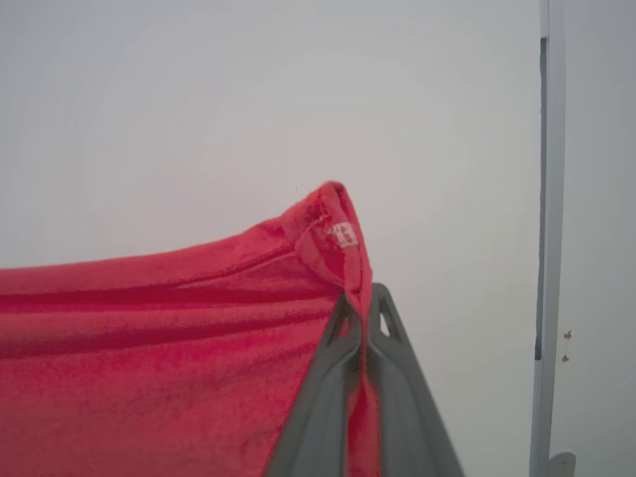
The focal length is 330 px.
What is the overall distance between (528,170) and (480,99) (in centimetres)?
10.5

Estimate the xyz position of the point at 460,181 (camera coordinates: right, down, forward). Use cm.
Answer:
(17.0, -6.8, 37.3)

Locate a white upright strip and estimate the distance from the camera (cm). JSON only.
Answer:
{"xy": [550, 199], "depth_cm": 37.3}

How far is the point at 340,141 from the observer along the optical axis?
37.7cm

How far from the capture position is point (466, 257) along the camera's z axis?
371 mm

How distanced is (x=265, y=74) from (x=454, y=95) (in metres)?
0.22

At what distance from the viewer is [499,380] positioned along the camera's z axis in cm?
38.3

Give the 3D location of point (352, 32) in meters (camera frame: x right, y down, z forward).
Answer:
(0.039, -0.230, 0.358)

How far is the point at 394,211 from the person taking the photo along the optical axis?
37.9 centimetres

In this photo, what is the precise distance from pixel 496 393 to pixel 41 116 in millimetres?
624

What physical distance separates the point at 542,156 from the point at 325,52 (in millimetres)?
287

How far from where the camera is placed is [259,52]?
1.191 feet

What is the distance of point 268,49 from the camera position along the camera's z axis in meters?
0.36

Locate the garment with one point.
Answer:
[133,358]

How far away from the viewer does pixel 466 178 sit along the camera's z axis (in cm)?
37.2

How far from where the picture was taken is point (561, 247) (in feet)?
1.24
